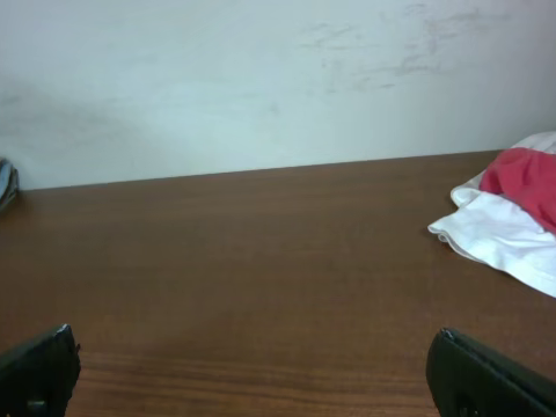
Would a 400 millimeters advance of the TCP along its approach vector fall short of the white garment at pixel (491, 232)? Write 1 for yes and 0 for no. Answer: 0
Looking at this frame, should the TCP go left to align with the white garment? Write 1 for yes and 0 for no. Answer: 0
